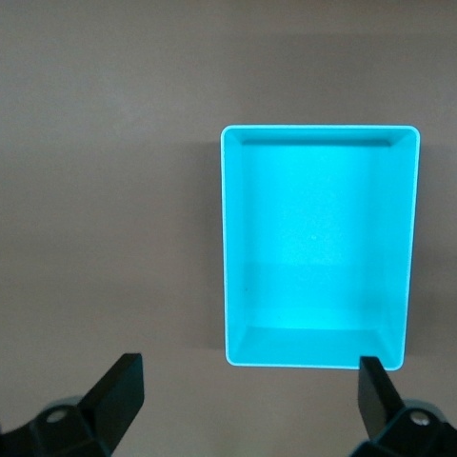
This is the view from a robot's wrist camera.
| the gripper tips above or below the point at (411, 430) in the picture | above |
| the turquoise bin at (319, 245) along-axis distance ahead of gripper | 40.5 centimeters |
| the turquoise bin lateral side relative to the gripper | right |
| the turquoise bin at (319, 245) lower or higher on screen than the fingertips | higher |
